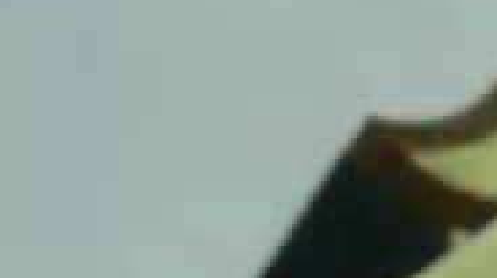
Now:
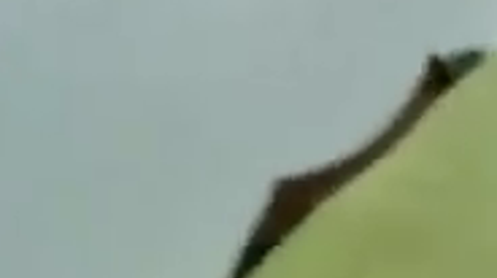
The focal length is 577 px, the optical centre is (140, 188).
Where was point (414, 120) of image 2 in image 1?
out of view
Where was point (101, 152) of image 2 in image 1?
[186, 40]
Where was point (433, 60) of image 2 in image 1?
out of view
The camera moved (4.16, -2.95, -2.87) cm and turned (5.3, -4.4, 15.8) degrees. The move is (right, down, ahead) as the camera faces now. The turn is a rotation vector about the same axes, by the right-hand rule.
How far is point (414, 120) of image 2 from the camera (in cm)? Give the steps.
Match in image 1: out of view, so can't triangulate
Depth by eye ≈ 25.1 cm
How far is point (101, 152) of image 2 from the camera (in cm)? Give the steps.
Match in image 1: (186, 40)
Lens distortion: small
Corrected for the turn = (186, 40) rotated by (-5.3, 4.4, -15.8) degrees = (195, 82)
Shift in x = 195 - 101 = 94 px
Pixels from centre = 195 - 140 = 55 px
Depth = (focal length * move right - pixels from centre * move ahead) / shift = (577 * 4.16 - 55 * (-2.87)) / 94 = (2400.32 - (-157.85)) / 94 = 2558.17 / 94 = 27.2 cm
